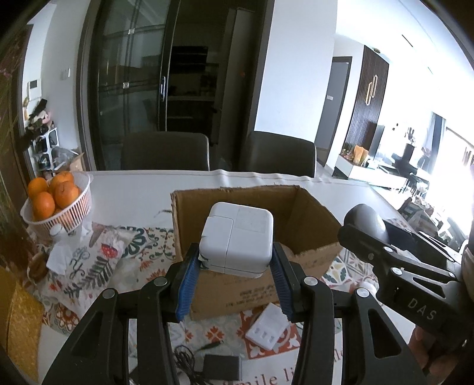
Suppose someone stood far beyond both objects, looking straight back toward the camera. Which would be farther from them, the white flat adapter seen at (268, 326) or the white square power adapter seen at (237, 237)?
Options: the white square power adapter | the white flat adapter
the white square power adapter
Because of the open cardboard box seen at (311, 213), which side of the frame is the risky lane, left or right?
Options: left | right
right
Would the camera flash's light be weaker by the time it reached the white square power adapter seen at (237, 237) than at the white flat adapter seen at (268, 326)?
Options: no | yes
no
Suppose the image is mirrored so that its left and right trade places. Is the open cardboard box seen at (311, 213) then on the left or right side?
Options: right | left
left
